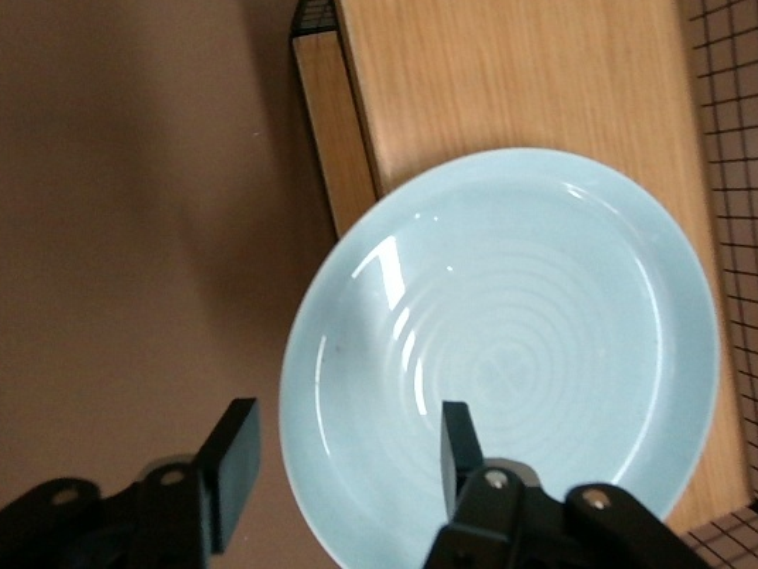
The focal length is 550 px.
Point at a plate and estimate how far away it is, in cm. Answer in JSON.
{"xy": [519, 285], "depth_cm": 22.1}
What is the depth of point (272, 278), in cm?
36.1
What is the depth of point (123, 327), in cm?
33.8
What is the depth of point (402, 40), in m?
0.213
